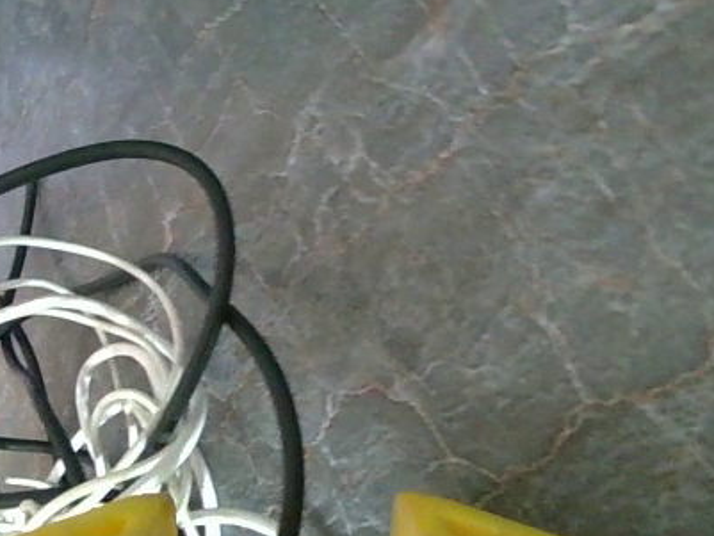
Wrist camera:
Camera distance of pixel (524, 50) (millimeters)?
91 millimeters
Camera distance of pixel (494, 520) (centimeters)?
8.2 centimeters
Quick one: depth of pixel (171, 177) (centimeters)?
14.8 centimeters
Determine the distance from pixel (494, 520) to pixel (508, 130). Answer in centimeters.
4.8 centimeters
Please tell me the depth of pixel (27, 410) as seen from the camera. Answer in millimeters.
211 millimeters
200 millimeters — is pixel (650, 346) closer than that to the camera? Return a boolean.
true
